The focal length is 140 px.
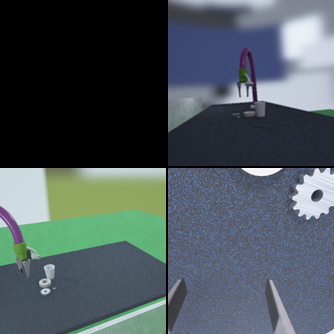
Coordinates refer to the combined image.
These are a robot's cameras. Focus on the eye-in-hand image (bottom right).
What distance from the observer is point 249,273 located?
0.24 meters

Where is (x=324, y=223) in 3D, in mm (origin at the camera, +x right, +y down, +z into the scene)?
(106, -39, 204)

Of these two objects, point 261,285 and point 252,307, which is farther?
point 252,307

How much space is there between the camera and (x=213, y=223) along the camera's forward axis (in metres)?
0.19

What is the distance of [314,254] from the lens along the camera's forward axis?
0.759 ft

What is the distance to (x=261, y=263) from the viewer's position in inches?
9.09

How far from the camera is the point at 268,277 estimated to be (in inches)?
9.86

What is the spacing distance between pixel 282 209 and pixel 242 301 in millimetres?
196

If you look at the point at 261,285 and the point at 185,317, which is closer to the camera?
the point at 261,285

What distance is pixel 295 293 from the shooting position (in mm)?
280

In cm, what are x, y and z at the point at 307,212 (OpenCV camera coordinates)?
(7.1, -4.8, 17.8)

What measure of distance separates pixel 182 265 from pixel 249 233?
12.6cm

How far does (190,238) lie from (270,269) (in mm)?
140

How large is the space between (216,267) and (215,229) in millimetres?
71

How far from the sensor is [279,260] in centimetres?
23.1

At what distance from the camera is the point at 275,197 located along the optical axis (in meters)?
0.18
